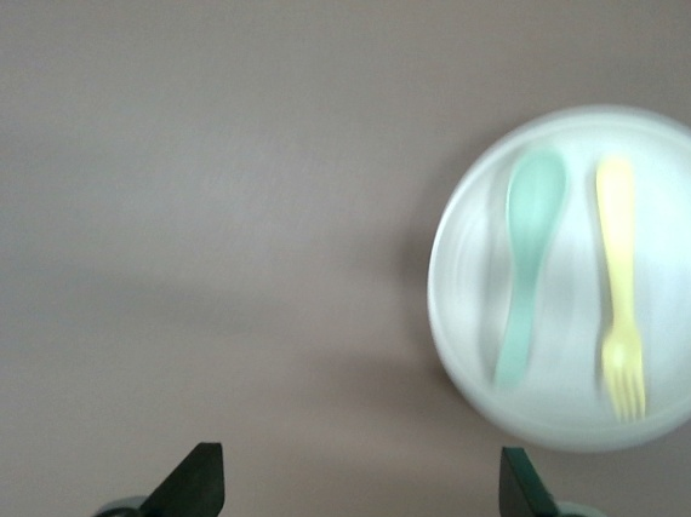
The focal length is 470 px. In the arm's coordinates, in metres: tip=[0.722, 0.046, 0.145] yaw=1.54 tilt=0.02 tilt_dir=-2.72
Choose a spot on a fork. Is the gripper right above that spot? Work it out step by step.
Fork: at (621, 350)
Where the gripper would land: (378, 373)
Error right in the image ≈ 0.158 m
Error up in the image ≈ 0.015 m
Image right, in the arm's axes = (cos(yaw), sin(yaw)) = (cos(1.54), sin(1.54)) = (0.031, 1.000)
Image up, in the arm's axes = (-sin(yaw), cos(yaw)) = (-1.000, 0.031)
Move = error right × image right + error up × image up = 0.158 × (0.031, 1.000) + 0.015 × (-1.000, 0.031) = (-0.010, 0.158) m
Goal = tip + move = (0.722, 0.046) + (-0.010, 0.158) = (0.712, 0.204) m
Length of the move = √((-0.010)² + 0.158²) = 0.158 m
Lined up (within 0.02 m)? 0.158 ≥ 0.02, so no
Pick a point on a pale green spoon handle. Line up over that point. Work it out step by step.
Pale green spoon handle: at (540, 181)
Where the gripper would land: (378, 373)
Error right in the image ≈ 0.102 m
Error up in the image ≈ 0.122 m
Image right, in the arm's axes = (cos(yaw), sin(yaw)) = (cos(1.54), sin(1.54)) = (0.031, 1.000)
Image up, in the arm's axes = (-sin(yaw), cos(yaw)) = (-1.000, 0.031)
Move = error right × image right + error up × image up = 0.102 × (0.031, 1.000) + 0.122 × (-1.000, 0.031) = (-0.119, 0.106) m
Goal = tip + move = (0.722, 0.046) + (-0.119, 0.106) = (0.603, 0.152) m
Length of the move = √((-0.119)² + 0.106²) = 0.159 m
Lined up before the move (within 0.02 m)? 0.159 ≥ 0.02, so no
